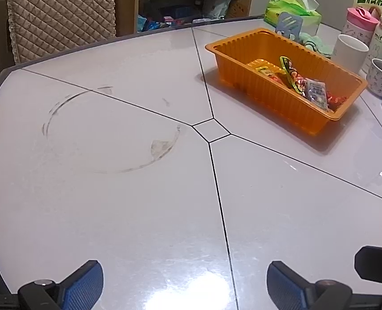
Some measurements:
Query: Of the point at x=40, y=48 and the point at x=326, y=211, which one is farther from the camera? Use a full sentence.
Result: Looking at the point at x=326, y=211 and the point at x=40, y=48, the one further back is the point at x=40, y=48.
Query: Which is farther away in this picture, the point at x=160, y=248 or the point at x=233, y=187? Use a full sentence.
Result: Checking the point at x=160, y=248 against the point at x=233, y=187, the farther from the camera turns out to be the point at x=233, y=187.
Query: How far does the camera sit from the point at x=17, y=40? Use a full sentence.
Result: From the viewpoint of this photo, the point at x=17, y=40 is 106.9 cm away.
